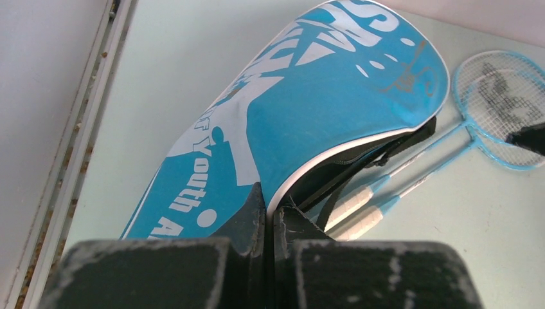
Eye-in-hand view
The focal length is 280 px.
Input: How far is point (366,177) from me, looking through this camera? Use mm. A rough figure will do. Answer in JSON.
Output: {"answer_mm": 438}
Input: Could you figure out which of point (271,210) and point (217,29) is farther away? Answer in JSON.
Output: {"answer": "point (217,29)"}
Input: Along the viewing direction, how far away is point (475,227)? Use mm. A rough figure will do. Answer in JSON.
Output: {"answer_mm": 459}
